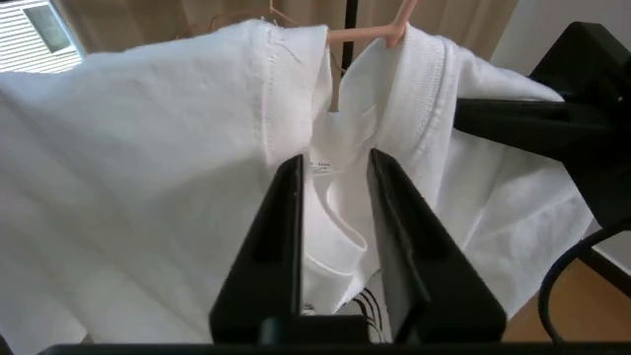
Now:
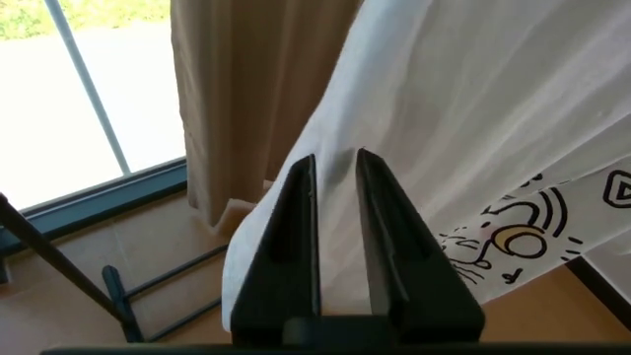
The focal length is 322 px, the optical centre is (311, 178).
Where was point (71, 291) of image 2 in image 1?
out of view
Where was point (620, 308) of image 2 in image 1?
out of view
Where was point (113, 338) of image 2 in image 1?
out of view
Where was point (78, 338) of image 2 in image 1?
out of view
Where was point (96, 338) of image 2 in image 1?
out of view
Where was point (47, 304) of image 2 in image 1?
out of view
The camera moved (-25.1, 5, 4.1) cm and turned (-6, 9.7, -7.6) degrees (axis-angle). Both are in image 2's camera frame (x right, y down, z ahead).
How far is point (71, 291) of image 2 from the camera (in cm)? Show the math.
Same point in image 1: out of view, so can't triangulate
Estimated depth ≈ 102.3 cm
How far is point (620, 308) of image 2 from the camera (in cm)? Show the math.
Same point in image 1: out of view, so can't triangulate
Estimated depth ≈ 145.1 cm
